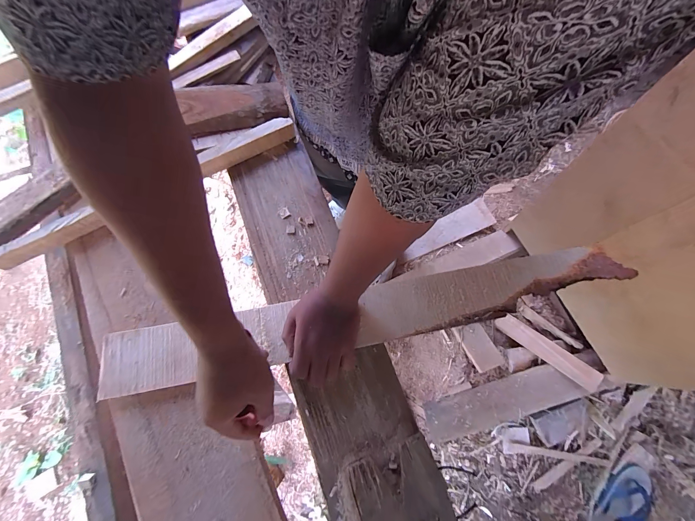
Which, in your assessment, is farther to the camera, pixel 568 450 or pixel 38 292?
pixel 38 292

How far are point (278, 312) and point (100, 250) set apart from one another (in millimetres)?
325

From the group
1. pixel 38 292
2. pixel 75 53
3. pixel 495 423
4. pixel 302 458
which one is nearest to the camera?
pixel 75 53

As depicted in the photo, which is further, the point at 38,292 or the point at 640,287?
the point at 38,292

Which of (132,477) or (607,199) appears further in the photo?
(607,199)

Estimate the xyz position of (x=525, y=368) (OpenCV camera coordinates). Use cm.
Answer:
(65.7, 40.1, 110.3)

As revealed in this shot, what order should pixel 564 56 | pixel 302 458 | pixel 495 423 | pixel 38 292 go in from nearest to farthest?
pixel 564 56 → pixel 495 423 → pixel 302 458 → pixel 38 292

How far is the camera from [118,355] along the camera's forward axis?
1.450 feet

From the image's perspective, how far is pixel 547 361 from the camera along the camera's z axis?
1096 millimetres

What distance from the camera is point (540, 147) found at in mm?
182

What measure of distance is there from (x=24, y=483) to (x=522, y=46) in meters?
2.711

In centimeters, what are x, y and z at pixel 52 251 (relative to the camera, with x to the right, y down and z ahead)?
(-51.5, -1.5, 52.1)

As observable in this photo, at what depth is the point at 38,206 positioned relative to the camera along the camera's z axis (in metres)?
0.503

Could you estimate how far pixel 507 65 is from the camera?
0.141m

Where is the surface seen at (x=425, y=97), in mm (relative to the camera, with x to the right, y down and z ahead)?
(46, -96, 175)

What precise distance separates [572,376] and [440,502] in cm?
95.5

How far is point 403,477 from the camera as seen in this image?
40.4cm

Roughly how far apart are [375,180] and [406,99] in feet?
0.220

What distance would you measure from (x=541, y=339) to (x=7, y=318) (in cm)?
302.0

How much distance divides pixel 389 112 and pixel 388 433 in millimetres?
423

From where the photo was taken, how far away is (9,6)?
0.539 feet

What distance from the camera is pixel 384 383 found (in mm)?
457

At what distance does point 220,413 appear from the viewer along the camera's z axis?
294 mm
